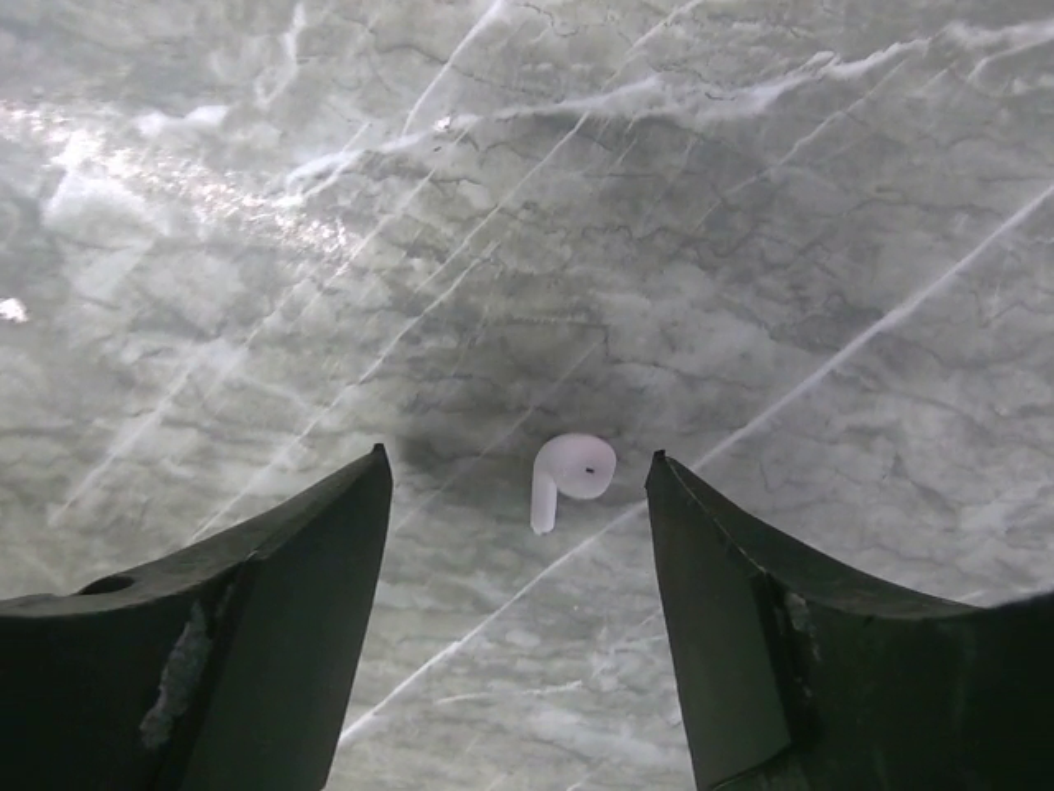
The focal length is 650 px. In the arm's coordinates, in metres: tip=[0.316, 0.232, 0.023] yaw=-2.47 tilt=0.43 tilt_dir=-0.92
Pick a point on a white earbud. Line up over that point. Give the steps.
White earbud: at (572, 462)
Going straight down, the gripper lands at: (517, 445)
Error right in the image ~ 0.013 m
Error up in the image ~ -0.004 m
Image right, in the arm's axes = (cos(yaw), sin(yaw)) = (cos(-2.47), sin(-2.47)) = (-0.783, -0.622)
Image up, in the arm's axes = (-sin(yaw), cos(yaw)) = (0.622, -0.783)
Move = error right * image right + error up * image up = 0.013 * (-0.783, -0.622) + (-0.004) * (0.622, -0.783) = (-0.013, -0.005) m
Goal = tip + move = (0.316, 0.232) + (-0.013, -0.005) = (0.303, 0.227) m
Distance to move = sqrt((-0.013)**2 + (-0.005)**2) = 0.014 m
Lined up already (within 0.02 m)? 0.014 < 0.02, so yes
